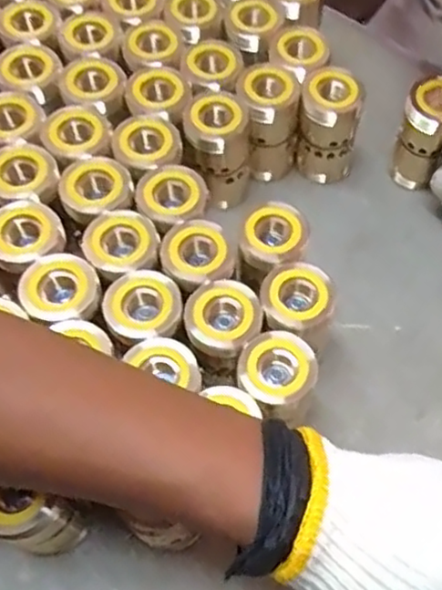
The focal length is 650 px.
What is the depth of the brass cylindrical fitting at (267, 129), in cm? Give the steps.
Opposite edges: (259, 63), (281, 178)
Actual size ≈ 7.9 cm
Apparent size = √((281 - 259)² + (178 - 63)²) = 117 px
Depth = focal length · actual size / apparent size = 650 · 7.9 / 117 = 43.9 cm
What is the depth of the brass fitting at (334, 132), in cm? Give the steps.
Opposite edges: (338, 67), (316, 182)
Actual size ≈ 8.0 cm
Apparent size = √((338 - 316)² + (182 - 67)²) = 117 px
Depth = focal length · actual size / apparent size = 650 · 8.0 / 117 = 44.4 cm
